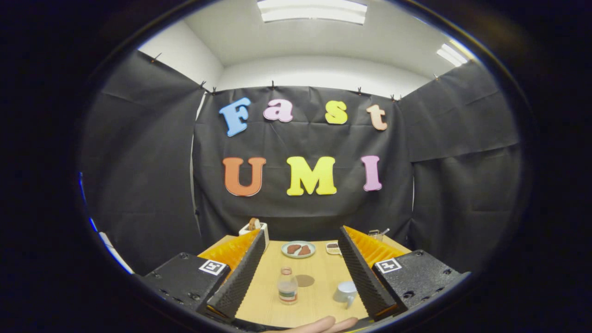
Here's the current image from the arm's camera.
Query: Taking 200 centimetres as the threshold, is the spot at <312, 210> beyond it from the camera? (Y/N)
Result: N
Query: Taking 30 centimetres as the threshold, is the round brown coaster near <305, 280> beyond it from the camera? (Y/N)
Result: Y
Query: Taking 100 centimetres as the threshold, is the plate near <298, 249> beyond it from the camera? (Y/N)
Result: N
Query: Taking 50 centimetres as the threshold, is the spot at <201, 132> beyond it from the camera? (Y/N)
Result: Y
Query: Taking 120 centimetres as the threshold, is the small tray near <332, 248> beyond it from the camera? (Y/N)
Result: N
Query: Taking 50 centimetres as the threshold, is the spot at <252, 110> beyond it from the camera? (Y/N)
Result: Y
